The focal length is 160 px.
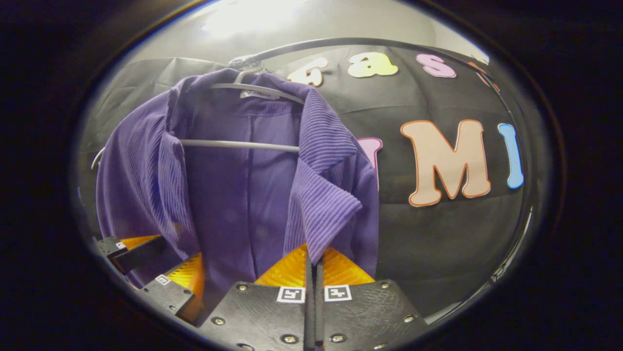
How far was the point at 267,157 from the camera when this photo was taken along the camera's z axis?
0.178m

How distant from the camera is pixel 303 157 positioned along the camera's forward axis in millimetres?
131

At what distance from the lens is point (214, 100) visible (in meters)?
0.142

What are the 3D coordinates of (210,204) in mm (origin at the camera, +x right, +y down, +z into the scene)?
(-114, 32, 142)

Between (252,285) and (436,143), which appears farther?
(436,143)

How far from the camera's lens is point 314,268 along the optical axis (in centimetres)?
9.5

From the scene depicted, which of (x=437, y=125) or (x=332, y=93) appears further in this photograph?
(x=332, y=93)

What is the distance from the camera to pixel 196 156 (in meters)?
0.133

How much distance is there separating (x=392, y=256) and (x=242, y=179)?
1.698 ft

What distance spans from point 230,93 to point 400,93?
1.913 feet

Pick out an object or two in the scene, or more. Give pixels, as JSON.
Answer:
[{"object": "pale hanger", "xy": [243, 144]}, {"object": "dark rail", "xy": [340, 43]}]

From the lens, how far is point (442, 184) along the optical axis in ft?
1.183

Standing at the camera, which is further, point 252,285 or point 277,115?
point 277,115

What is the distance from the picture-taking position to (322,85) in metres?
0.614

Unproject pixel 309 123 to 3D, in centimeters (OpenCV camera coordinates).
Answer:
(-0.3, -5.8, 13.3)

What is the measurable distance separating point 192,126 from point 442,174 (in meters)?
0.593

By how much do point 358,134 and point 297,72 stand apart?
62.6 centimetres

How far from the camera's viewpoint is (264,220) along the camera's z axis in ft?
0.547
